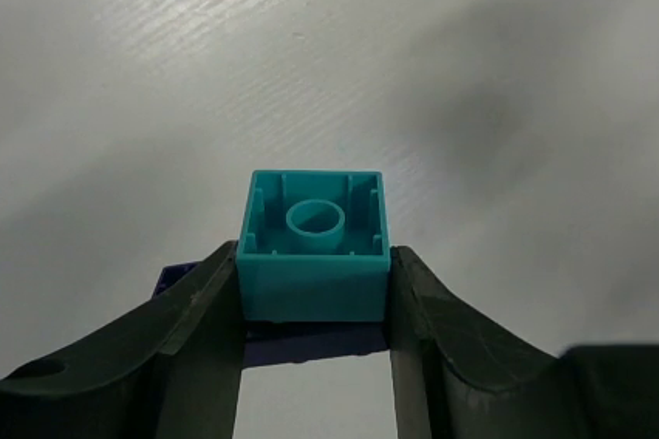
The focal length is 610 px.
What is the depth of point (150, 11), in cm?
24.9
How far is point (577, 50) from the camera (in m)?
0.338
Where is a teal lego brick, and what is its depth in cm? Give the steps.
Pixel: (313, 257)
Endpoints: (239, 246), (389, 246)
Span in pixels = 389 − 239 = 150 px
Physical span ≈ 3.2 cm
Depth = focal length × physical span ÷ span in pixels = 610 × 3.2 ÷ 150 = 13.0 cm
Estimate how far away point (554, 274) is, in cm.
36.9
